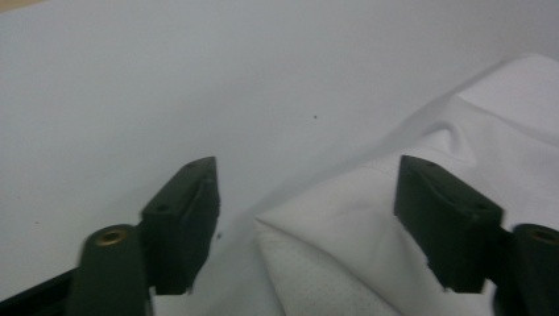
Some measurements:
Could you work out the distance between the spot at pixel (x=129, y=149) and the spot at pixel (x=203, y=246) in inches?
3.6 in
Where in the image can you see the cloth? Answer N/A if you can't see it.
(x=460, y=152)
